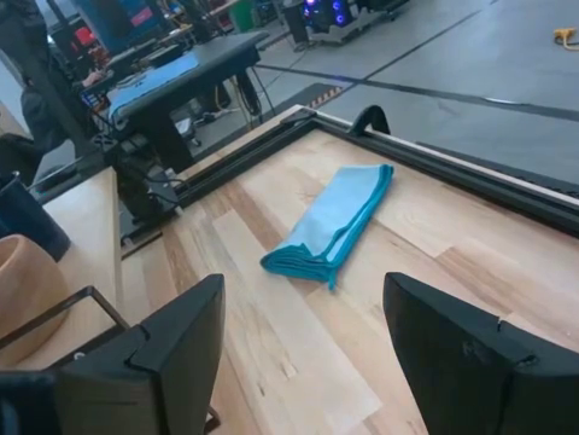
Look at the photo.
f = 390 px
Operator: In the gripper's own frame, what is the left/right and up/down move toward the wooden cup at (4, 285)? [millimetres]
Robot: Go 191 millimetres to the left and 80 millimetres down.
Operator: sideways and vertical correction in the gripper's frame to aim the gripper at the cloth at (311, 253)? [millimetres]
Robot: Aligning the claw with the cloth at (311, 253) in the tool frame takes 42 millimetres to the right and 141 millimetres down.
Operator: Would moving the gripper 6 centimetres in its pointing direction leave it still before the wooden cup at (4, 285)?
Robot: Yes
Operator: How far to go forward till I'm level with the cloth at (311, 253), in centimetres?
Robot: 32.0 centimetres in the pointing direction.
